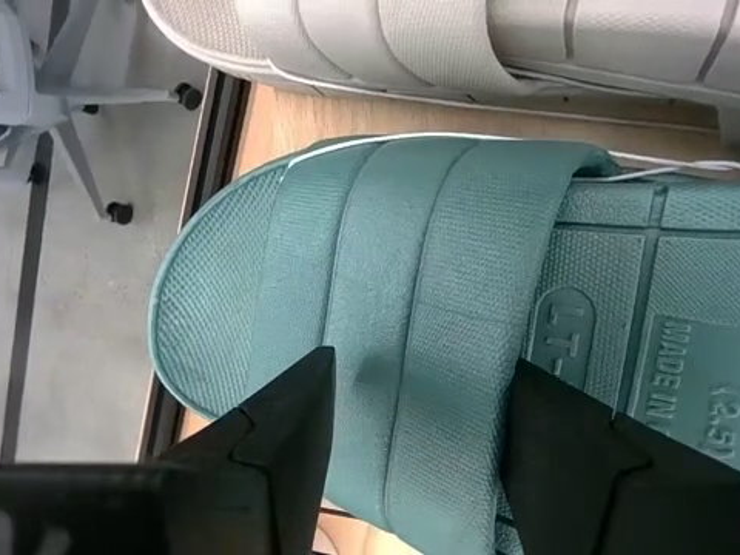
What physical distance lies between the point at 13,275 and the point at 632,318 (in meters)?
1.908

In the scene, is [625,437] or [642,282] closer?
[625,437]

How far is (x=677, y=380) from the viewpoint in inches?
3.51

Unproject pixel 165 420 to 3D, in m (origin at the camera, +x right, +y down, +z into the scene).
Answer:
(-0.161, 0.113, 0.390)

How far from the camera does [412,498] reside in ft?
0.336

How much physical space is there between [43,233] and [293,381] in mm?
1754

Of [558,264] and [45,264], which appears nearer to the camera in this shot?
[558,264]

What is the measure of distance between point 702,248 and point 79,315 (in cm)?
169.1

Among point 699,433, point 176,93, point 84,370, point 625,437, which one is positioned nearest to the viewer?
point 625,437

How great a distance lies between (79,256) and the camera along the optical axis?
147.9 centimetres

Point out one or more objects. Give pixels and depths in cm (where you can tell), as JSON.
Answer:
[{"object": "wide strap", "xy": [426, 264], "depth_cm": 9.9}, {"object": "grey slide", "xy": [487, 45]}]

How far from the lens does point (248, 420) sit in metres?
0.070

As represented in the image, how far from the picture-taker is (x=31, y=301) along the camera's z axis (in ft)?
5.104

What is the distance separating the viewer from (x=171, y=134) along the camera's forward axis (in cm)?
134.7

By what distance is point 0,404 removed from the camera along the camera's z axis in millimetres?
1631

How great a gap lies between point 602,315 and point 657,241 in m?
0.016

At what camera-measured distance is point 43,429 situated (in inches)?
61.83

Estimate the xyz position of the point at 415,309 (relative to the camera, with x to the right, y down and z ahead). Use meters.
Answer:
(0.009, 0.006, 0.100)
